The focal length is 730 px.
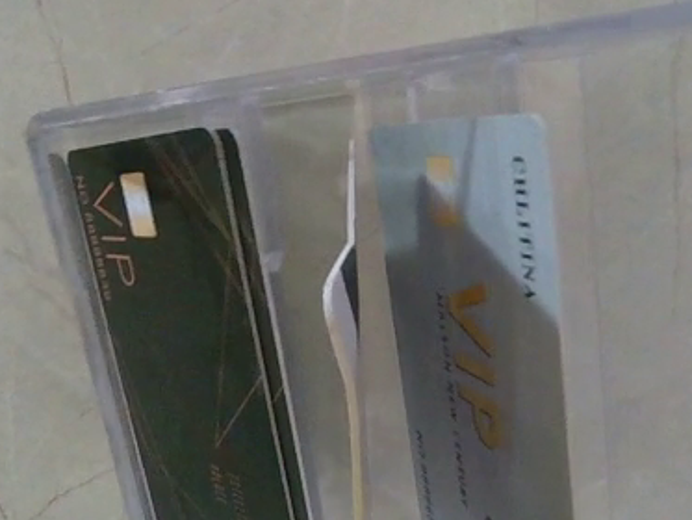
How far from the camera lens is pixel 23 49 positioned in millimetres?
147

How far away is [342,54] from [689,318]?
0.301ft

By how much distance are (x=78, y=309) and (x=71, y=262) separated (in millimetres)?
10

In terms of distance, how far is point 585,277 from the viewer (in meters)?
0.154

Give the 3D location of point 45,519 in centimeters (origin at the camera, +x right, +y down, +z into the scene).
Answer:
(-7.1, 6.1, 16.8)

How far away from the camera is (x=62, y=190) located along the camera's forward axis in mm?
152

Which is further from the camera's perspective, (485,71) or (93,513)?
(93,513)

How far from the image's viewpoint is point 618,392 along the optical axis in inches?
6.25

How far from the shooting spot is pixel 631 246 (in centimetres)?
15.2

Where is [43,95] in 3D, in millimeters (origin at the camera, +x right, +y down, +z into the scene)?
(-61, -33, 149)

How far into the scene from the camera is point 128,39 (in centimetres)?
14.6

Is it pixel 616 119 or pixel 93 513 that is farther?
pixel 93 513

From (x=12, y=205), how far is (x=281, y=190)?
0.057 m

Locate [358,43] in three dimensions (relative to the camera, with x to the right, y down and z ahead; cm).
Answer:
(0.3, -4.2, 14.5)

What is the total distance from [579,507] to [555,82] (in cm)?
9.5

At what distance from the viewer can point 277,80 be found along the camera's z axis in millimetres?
147

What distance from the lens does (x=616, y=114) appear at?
0.147 metres

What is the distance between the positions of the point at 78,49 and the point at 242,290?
0.063 m

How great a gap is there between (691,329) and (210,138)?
109 mm

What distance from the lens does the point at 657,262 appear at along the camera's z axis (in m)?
0.153
